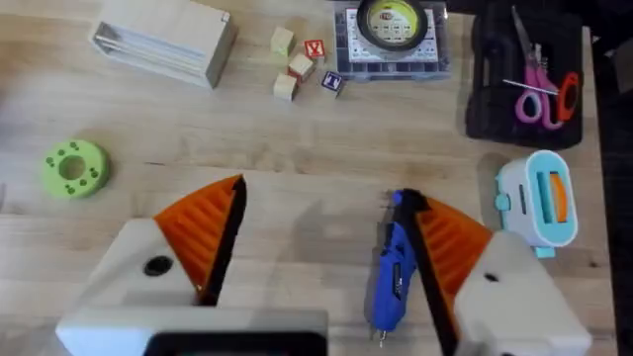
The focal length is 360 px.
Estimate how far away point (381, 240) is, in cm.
56.4
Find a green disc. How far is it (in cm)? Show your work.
Pixel: (75, 171)
Edge pixels: (43, 169), (108, 169)
Size in the image = 108 - 43 = 65 px
True size ~ 9.0 cm
Distance from the camera = focal length * true size / size in the image = 360 * 9.0 / 65 = 49.8 cm
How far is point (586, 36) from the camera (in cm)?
66.5
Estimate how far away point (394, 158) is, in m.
0.591
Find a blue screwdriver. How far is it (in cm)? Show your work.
Pixel: (397, 255)
Edge pixels: (388, 331), (402, 227)
Size in the image = sqrt((402 - 388)**2 + (331 - 227)**2) = 105 px
True size ~ 14.6 cm
Distance from the camera = focal length * true size / size in the image = 360 * 14.6 / 105 = 50.1 cm
